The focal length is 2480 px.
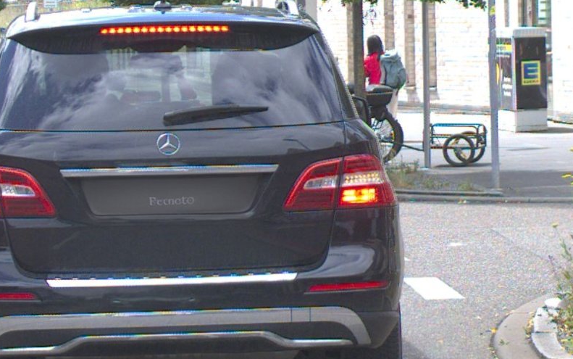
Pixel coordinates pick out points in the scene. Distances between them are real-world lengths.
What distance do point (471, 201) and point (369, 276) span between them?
1608cm

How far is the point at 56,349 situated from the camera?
30.4 feet

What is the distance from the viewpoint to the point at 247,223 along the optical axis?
9.44m

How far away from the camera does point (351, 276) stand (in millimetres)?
9346

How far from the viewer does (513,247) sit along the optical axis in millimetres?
19660

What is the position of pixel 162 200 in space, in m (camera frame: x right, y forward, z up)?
(-0.47, 9.35, -0.08)

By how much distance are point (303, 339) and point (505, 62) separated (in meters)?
33.4

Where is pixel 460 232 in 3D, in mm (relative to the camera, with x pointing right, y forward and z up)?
(1500, 21420, -453)

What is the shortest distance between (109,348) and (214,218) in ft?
2.06

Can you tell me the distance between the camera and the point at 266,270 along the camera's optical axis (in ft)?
30.8

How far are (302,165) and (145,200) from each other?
1.99ft

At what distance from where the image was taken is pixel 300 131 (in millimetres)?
9517

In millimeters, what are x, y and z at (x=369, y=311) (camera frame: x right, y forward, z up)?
(309, 9303, -490)

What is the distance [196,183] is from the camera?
30.6ft

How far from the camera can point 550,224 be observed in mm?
22349

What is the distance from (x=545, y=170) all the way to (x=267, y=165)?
19735mm

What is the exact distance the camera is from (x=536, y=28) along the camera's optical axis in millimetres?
37301

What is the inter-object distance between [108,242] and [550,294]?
22.5 ft
